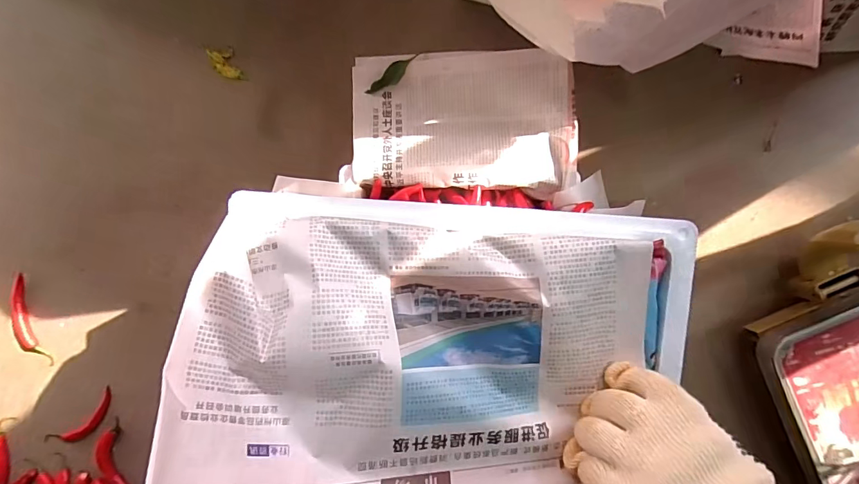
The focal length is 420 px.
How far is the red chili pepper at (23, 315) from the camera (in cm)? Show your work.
Endpoints: (19, 272), (51, 365)
Physical size ≈ 16.0 cm
Size in pixels = √((51 - 19)² + (365 - 272)²) = 98 px
Distance from the camera = focal length × physical size / size in pixels = 420 × 16.0 / 98 = 68.6 cm
